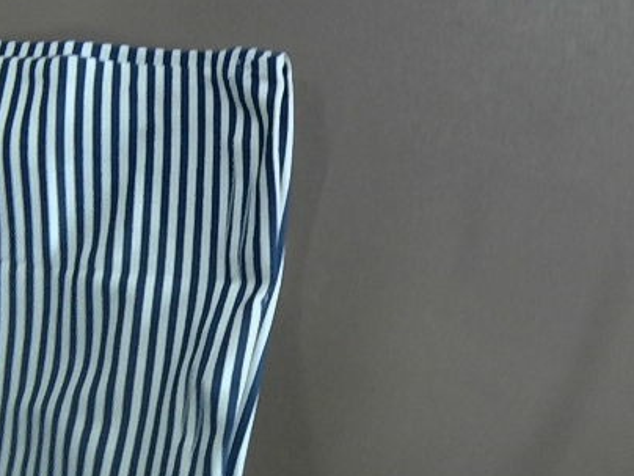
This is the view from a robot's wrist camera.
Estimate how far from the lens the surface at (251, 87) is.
About 251 mm

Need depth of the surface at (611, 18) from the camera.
About 263 mm

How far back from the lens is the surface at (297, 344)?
About 262 mm

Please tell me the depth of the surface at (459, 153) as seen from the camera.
About 263 mm

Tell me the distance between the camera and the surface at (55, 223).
About 253 mm

